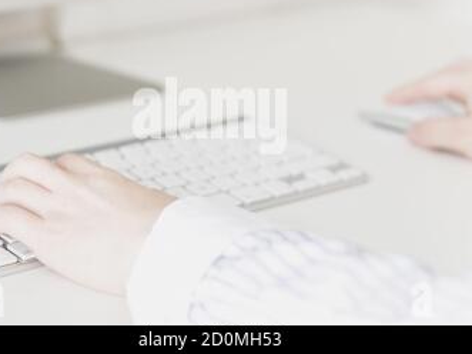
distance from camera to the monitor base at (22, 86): 148 cm.
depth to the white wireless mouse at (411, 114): 140 cm.
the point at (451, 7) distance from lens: 192 cm.
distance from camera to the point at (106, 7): 174 cm.
